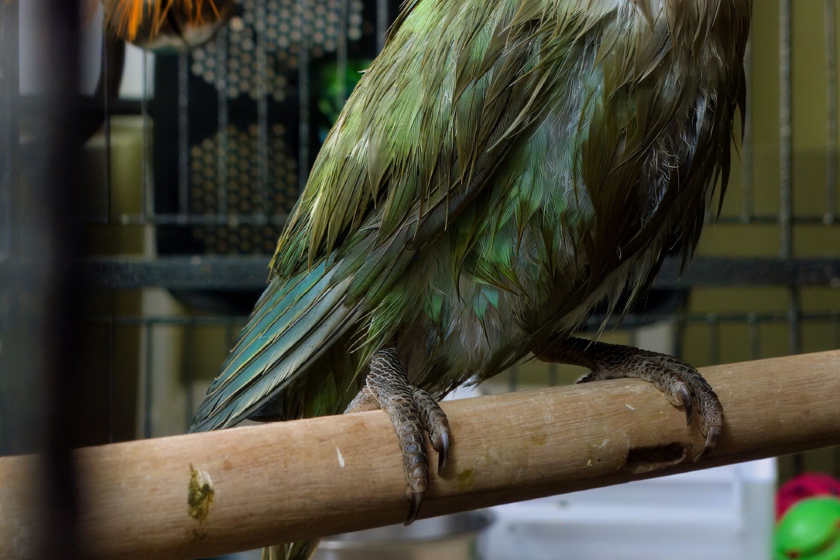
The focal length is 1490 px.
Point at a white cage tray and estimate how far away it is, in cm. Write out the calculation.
Location: (643, 526)
Edges: (478, 545), (771, 514)
Apparent size = sqrt((771 - 478)^2 + (545 - 514)^2) = 295 px
True size: about 11.8 cm
Depth = focal length * true size / apparent size = 1490 * 11.8 / 295 = 59.6 cm
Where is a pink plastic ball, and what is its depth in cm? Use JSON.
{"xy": [812, 490], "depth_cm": 64.1}
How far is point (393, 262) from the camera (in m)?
0.35
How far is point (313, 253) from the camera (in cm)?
36.1
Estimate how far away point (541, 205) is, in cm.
34.6
